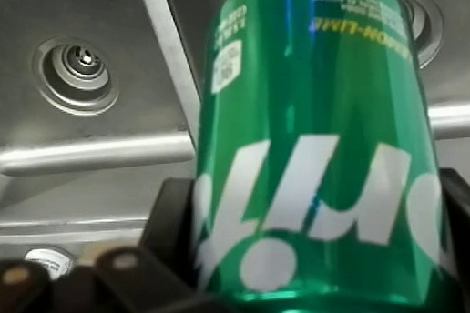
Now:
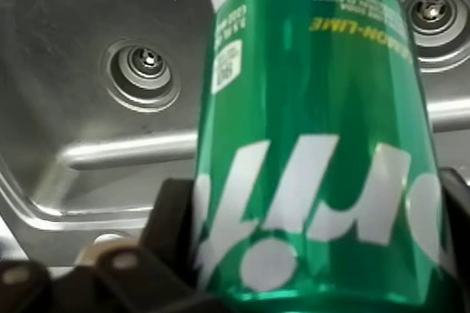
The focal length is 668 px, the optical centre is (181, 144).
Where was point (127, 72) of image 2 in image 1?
[62, 71]
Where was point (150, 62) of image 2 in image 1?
[87, 61]
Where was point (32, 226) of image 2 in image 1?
out of view
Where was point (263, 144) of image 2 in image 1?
moved
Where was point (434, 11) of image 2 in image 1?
hidden
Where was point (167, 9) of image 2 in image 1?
[101, 7]
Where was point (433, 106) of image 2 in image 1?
hidden
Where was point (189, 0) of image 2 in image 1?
out of view
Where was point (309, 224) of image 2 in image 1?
moved
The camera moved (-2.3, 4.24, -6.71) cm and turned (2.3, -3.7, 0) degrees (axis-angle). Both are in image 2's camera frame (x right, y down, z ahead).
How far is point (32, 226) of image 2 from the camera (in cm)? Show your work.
In image 1: out of view, so can't triangulate
Depth by eye ≈ 95.3 cm
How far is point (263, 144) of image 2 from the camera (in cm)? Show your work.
In image 1: it moved, so can't triangulate
Depth by eye ≈ 13.3 cm
